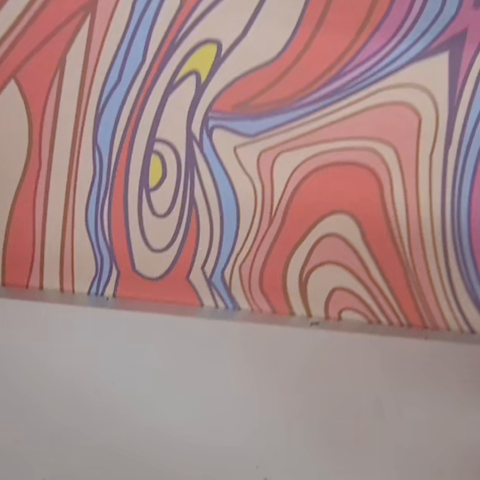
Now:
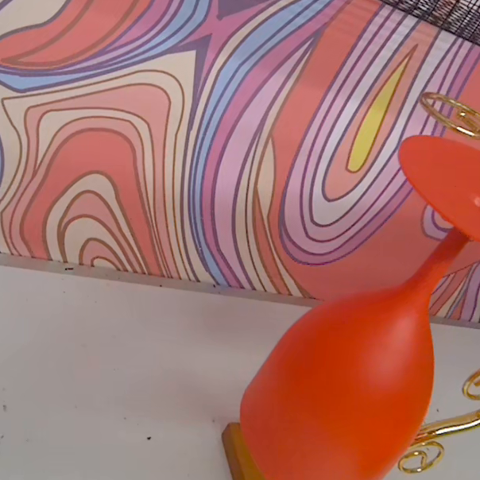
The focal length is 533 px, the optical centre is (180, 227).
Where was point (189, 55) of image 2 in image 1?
[441, 58]
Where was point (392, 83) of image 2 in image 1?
out of view
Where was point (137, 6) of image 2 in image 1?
[372, 18]
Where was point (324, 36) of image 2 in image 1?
out of view
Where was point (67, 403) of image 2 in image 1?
[337, 479]
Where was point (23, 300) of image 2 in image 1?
[271, 359]
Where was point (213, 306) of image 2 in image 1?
out of view
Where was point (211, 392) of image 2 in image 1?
out of view
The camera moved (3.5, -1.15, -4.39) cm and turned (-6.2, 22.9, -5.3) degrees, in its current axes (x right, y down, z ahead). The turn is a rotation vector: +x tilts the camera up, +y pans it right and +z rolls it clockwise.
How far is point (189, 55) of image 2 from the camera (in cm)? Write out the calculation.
Match in image 1: (441, 58)
Lens distortion: small, but non-square pixels can throw off triangulation
Depth by eye ≈ 52.9 cm
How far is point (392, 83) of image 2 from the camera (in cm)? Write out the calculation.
Match in image 1: out of view, so can't triangulate
Depth by eye ≈ 59.6 cm
